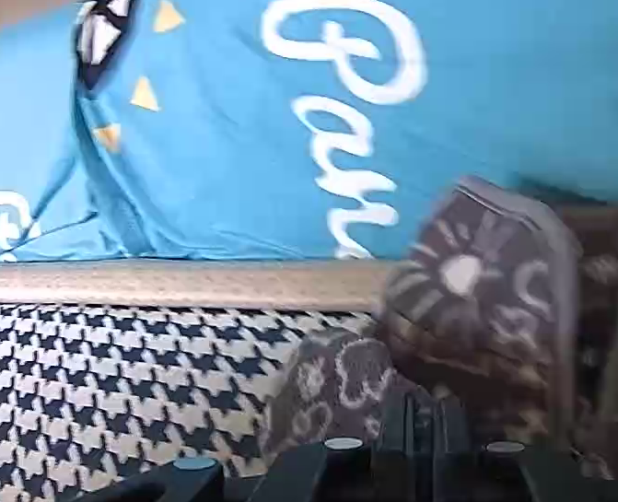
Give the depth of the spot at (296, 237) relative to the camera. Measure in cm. 36.0 centimetres.
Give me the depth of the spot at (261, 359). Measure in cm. 31.0 centimetres.
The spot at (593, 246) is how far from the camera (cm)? 26.4 centimetres.
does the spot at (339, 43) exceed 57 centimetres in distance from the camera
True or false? False.
